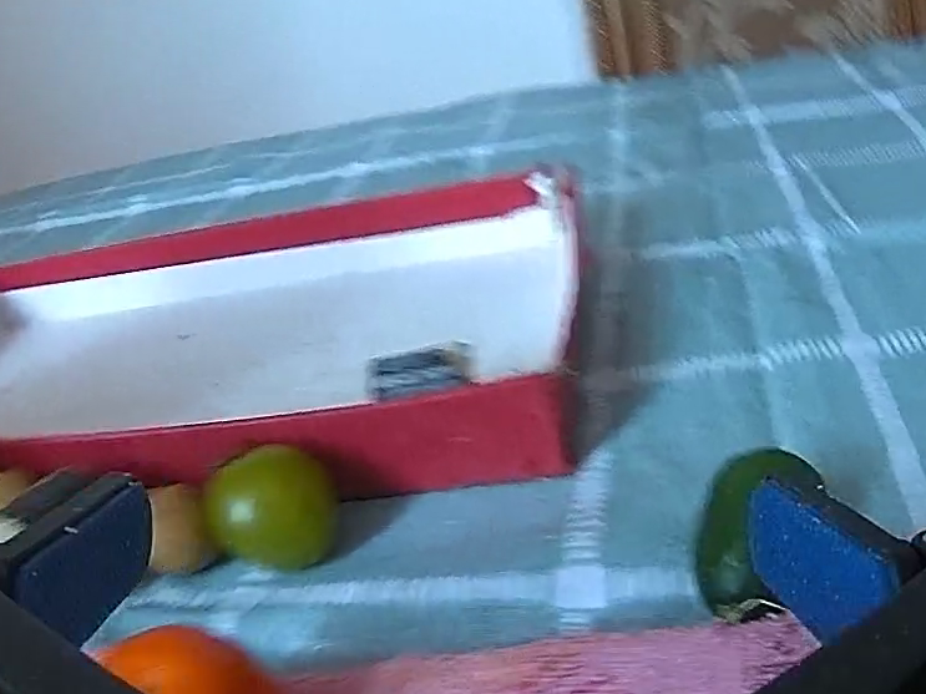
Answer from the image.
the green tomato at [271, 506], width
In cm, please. 3.6 cm
